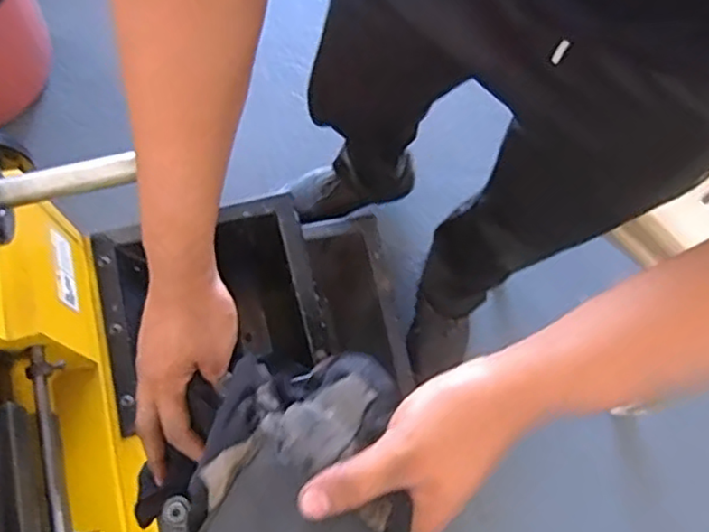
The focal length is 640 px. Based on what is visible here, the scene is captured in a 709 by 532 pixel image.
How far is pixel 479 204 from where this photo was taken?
0.941 m

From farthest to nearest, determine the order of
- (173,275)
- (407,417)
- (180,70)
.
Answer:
(173,275) > (180,70) > (407,417)

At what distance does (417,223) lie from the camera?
133.5 cm

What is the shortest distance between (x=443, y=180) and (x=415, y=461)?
1071 mm

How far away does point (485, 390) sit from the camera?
33.6 cm

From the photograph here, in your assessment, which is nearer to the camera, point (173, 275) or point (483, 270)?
point (173, 275)

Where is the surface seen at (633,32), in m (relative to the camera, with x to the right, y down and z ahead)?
(0.209, -0.175, 0.514)

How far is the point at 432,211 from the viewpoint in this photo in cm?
134.1

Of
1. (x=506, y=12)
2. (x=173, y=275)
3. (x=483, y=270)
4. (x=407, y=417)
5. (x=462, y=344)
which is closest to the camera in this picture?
(x=407, y=417)

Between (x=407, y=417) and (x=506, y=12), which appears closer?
(x=407, y=417)

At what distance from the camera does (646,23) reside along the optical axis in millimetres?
498

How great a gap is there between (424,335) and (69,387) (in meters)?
0.648

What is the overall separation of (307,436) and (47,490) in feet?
1.353

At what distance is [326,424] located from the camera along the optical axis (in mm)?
364

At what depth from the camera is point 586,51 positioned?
0.564m

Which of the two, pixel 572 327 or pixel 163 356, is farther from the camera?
pixel 163 356

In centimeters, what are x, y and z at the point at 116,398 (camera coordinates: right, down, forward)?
(-31.5, 17.6, 81.1)

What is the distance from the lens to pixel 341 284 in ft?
3.997

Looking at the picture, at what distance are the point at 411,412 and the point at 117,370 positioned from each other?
0.604 m

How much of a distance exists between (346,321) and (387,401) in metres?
0.859

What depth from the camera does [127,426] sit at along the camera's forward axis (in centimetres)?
80.8

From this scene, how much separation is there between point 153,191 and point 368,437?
217mm

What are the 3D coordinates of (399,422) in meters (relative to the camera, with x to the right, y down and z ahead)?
(0.023, 0.083, 0.337)
